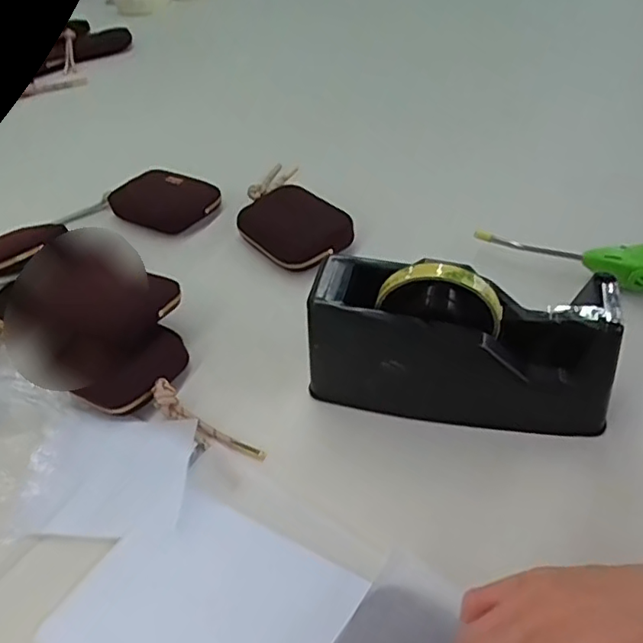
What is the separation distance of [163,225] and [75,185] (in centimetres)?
49.9

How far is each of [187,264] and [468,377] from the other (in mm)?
304

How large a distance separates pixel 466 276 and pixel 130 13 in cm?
103.6

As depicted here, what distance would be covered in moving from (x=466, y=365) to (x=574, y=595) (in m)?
0.160

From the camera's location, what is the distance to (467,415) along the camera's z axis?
0.407 meters

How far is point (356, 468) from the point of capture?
39.5cm

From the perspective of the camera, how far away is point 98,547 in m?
0.375

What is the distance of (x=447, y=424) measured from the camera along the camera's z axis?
0.414 metres

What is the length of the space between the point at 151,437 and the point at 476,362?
9.10 inches

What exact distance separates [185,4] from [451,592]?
3.993 ft

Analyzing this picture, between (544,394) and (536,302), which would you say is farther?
(536,302)

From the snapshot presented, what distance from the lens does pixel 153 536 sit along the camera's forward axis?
377 millimetres

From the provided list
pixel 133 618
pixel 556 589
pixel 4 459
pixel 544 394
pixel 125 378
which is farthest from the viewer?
pixel 125 378

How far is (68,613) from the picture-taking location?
1.128 feet

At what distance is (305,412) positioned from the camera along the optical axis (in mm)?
435

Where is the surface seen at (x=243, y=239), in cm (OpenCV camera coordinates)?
(-7.4, -7.9, 56.7)

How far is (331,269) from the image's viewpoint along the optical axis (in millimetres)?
403

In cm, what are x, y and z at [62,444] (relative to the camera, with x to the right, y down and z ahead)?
(-18.2, 8.7, 41.7)

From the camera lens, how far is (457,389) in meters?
0.390

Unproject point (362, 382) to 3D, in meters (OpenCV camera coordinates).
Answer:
(0.028, 0.042, 0.412)

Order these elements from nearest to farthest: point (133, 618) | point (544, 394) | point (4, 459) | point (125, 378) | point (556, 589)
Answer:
point (556, 589), point (133, 618), point (544, 394), point (4, 459), point (125, 378)

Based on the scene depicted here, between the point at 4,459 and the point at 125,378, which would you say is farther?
the point at 125,378

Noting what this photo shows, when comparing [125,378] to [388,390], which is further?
[125,378]
